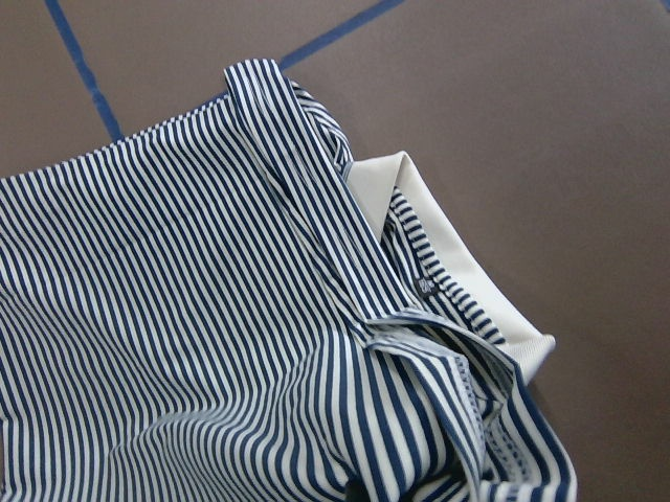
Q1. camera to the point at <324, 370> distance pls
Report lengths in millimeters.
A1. The camera is 285 millimeters from the point at <324, 370>.

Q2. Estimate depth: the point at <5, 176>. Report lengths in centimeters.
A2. That's 37 centimeters.

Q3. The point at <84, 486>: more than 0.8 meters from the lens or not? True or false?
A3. False

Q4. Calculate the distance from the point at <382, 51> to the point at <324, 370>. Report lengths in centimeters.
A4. Looks like 23 centimeters.

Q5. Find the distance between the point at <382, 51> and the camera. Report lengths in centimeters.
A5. It's 36 centimeters away.

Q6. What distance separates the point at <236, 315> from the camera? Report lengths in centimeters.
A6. Roughly 33 centimeters.

